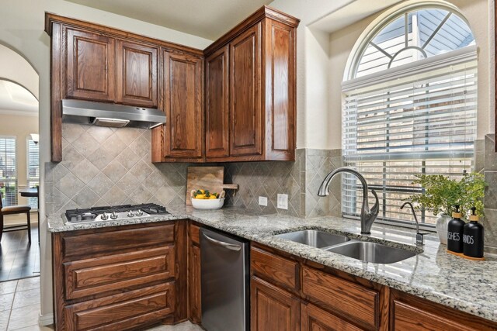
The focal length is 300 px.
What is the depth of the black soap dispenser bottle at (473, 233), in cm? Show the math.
Edges: (473, 206), (473, 259)
Physical span ≈ 22.5 cm
Span in the image = 259 - 206 = 53 px
Distance from the camera = focal length * physical span / span in the image = 300 * 22.5 / 53 = 127.4 cm
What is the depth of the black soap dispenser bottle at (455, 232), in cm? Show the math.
Edges: (457, 204), (454, 253)
Physical span ≈ 22.2 cm
Span in the image = sqrt((457 - 454)^2 + (253 - 204)^2) = 49 px
Distance from the camera = focal length * physical span / span in the image = 300 * 22.2 / 49 = 135.9 cm
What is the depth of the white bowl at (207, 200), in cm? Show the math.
Edges: (190, 198), (224, 200)
Physical span ≈ 31.5 cm
Span in the image = sqrt((224 - 190)^2 + (200 - 198)^2) = 34 px
Distance from the camera = focal length * physical span / span in the image = 300 * 31.5 / 34 = 277.9 cm
